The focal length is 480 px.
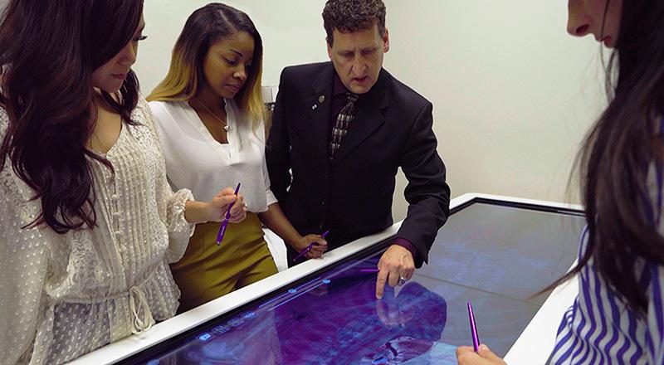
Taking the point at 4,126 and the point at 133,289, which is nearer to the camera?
the point at 4,126

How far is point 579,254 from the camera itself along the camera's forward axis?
2.09ft

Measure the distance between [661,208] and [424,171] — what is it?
3.84 ft

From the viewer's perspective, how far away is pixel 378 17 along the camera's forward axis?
1.46m

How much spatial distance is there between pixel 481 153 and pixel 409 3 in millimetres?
1067

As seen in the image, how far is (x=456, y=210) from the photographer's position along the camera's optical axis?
2.30m

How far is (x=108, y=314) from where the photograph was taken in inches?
41.1

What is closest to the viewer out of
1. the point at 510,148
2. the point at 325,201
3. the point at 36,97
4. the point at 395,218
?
the point at 36,97

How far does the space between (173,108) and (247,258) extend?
527 mm

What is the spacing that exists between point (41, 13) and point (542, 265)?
1580mm

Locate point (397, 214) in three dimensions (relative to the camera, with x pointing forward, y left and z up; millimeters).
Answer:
(3451, -473, -229)

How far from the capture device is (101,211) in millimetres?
998

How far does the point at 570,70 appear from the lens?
2633mm

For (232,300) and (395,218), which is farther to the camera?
(395,218)

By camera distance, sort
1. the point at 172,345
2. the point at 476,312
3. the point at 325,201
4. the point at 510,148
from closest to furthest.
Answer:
the point at 172,345 < the point at 476,312 < the point at 325,201 < the point at 510,148

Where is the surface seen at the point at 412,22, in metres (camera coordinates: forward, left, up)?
(3.11, -0.52, 1.03)

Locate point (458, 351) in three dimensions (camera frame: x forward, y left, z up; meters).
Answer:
(0.71, -0.19, -0.25)

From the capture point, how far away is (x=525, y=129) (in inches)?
112

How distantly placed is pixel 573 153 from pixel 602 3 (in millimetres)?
179

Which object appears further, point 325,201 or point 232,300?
point 325,201

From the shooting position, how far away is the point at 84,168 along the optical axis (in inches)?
37.5

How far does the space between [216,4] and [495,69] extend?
1.91m

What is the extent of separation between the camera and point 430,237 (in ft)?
4.83
